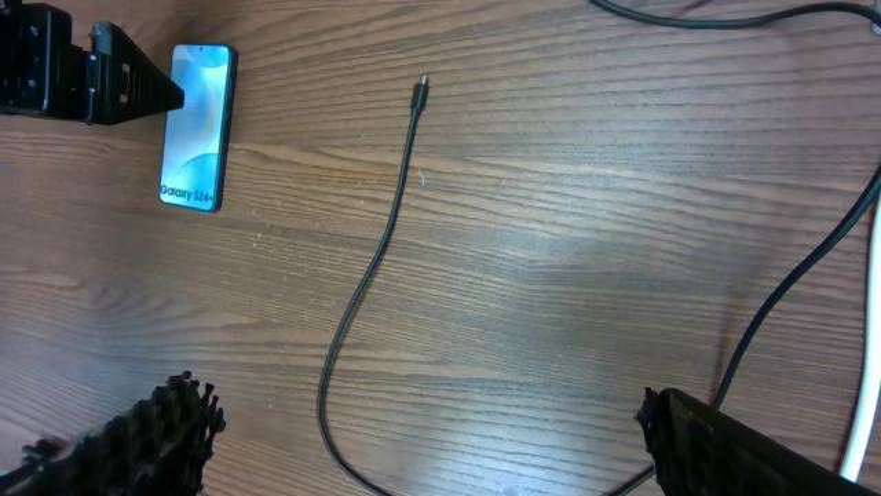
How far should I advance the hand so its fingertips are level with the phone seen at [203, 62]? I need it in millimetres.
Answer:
382 mm
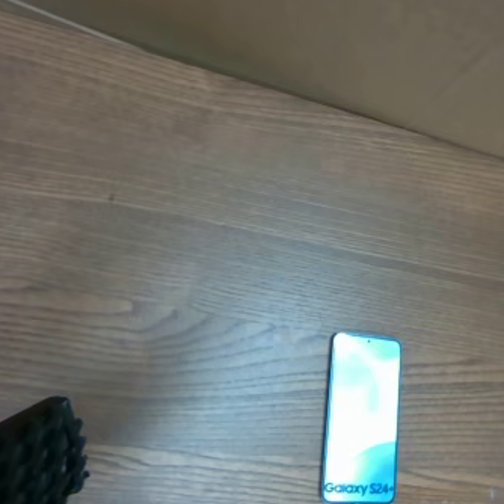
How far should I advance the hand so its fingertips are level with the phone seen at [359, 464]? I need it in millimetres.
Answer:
263 mm
